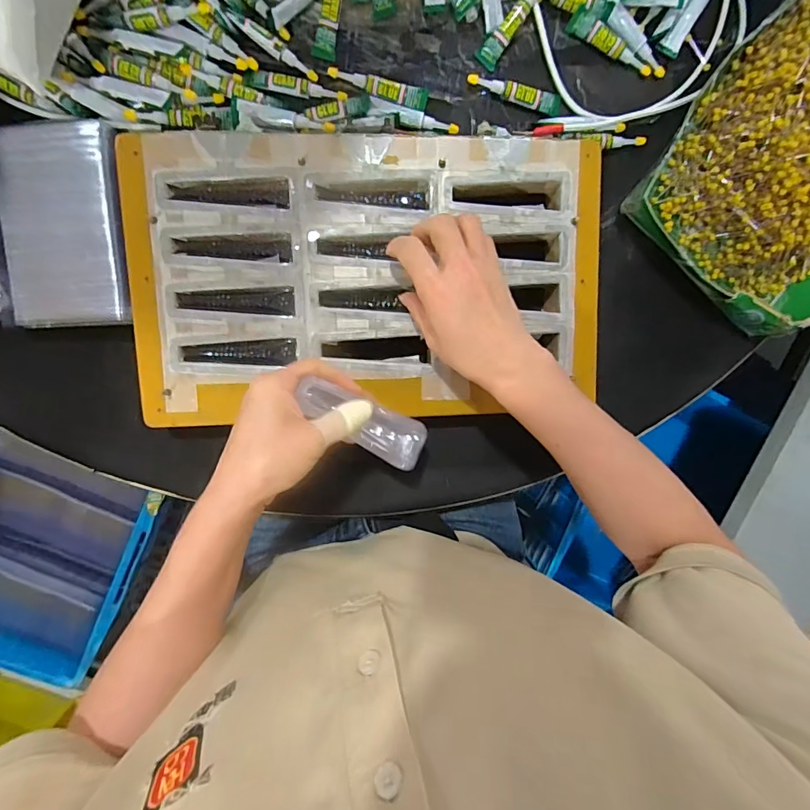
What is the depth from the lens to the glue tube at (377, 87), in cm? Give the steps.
Opposite edges: (326, 73), (427, 101)
True span across the line of sight ≈ 8.9 cm
Span in the image = √((427 − 326)² + (101 − 73)²) = 105 px
Focal length ≈ 450 px
Distance from the camera = focal length × true span ÷ span in the image = 450 × 8.9 ÷ 105 = 38.1 cm
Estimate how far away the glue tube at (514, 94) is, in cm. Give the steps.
Opposite edges: (467, 75), (561, 108)
True span across the line of sight ≈ 8.7 cm
Span in the image = √((561 − 467)² + (108 − 75)²) = 100 px
Distance from the camera = focal length × true span ÷ span in the image = 450 × 8.7 ÷ 100 = 39.1 cm
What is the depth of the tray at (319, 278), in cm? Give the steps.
Opposite edges: (128, 278), (597, 278)
True span across the line of sight ≈ 39.7 cm
Span in the image = 597 − 128 = 469 px
Distance from the camera = focal length × true span ÷ span in the image = 450 × 39.7 ÷ 469 = 38.1 cm
